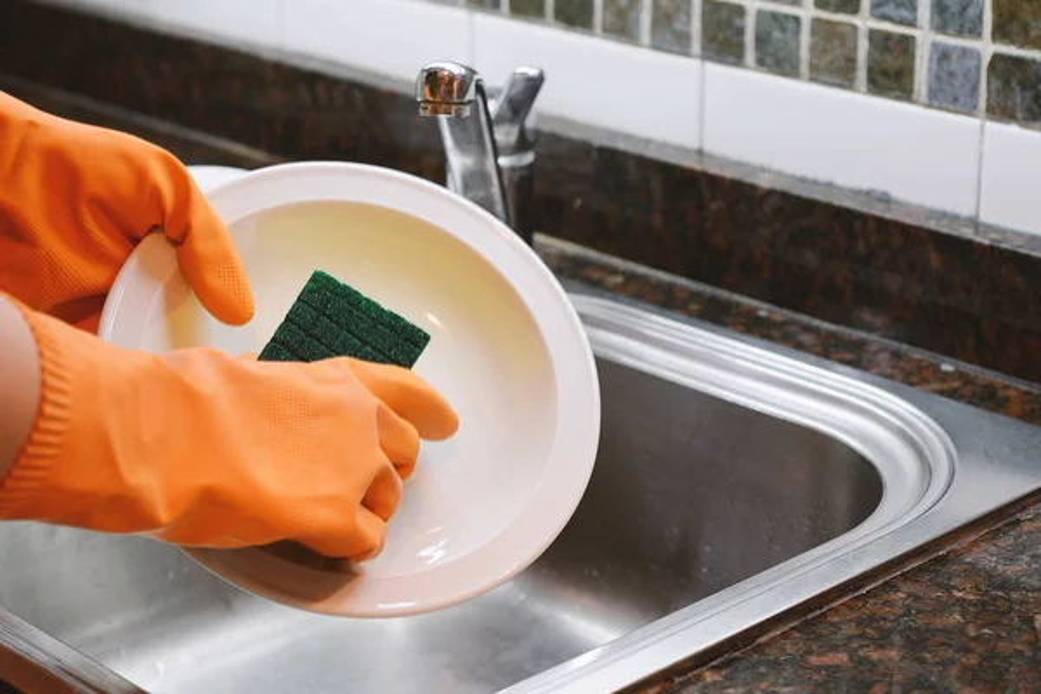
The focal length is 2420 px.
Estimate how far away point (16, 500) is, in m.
0.98
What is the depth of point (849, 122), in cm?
148.5
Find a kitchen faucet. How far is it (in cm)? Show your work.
Pixel: (484, 137)
Endpoints: (453, 63), (530, 243)
Apparent size = √((530 − 453)² + (243 − 63)²) = 196 px
Real size ≈ 12.0 cm
Depth = focal length × real size ÷ apparent size = 2420 × 12.0 ÷ 196 = 148.2 cm
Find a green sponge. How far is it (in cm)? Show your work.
Pixel: (344, 328)
Endpoints: (283, 321), (429, 337)
Apparent size = √((429 − 283)² + (337 − 321)²) = 147 px
Real size ≈ 7.2 cm
Depth = focal length × real size ÷ apparent size = 2420 × 7.2 ÷ 147 = 118.5 cm
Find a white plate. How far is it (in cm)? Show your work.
Pixel: (464, 358)
Endpoints: (248, 174), (543, 549)
Apparent size = √((543 − 248)² + (549 − 174)²) = 477 px
Real size ≈ 24.9 cm
Depth = focal length × real size ÷ apparent size = 2420 × 24.9 ÷ 477 = 126.3 cm
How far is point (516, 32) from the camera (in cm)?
168.3
